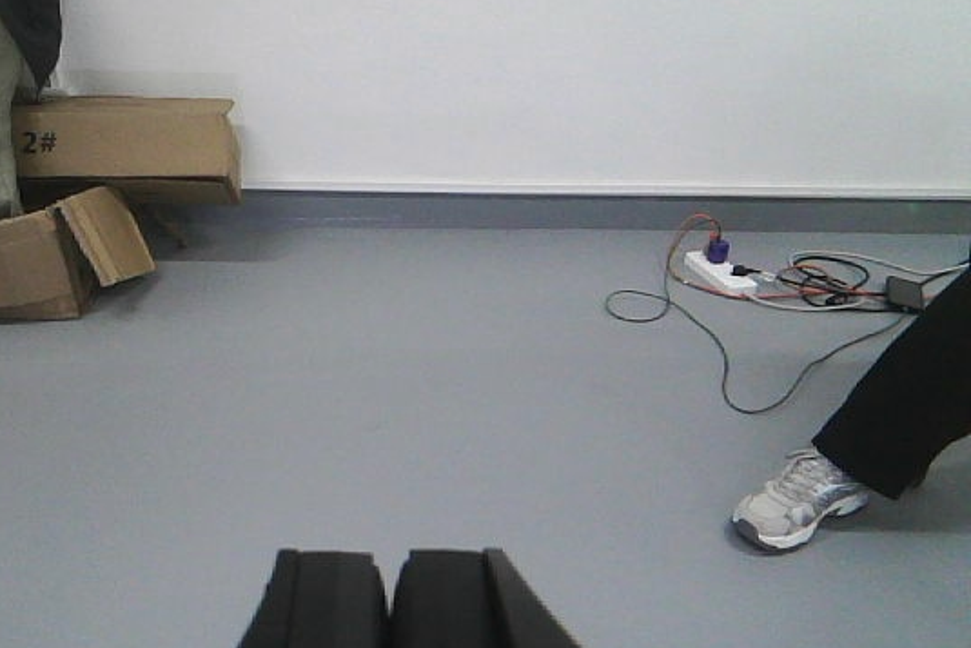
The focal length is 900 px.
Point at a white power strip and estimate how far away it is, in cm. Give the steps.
Pixel: (719, 278)
Edge pixels: (685, 261), (756, 289)
Size in pixels = √((756 − 685)² + (289 − 261)²) = 76 px
Actual size ≈ 19.3 cm
Distance = focal length × actual size / size in pixels = 900 × 19.3 / 76 = 228.6 cm
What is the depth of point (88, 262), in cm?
211.7
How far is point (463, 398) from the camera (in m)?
1.822
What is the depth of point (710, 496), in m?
1.582
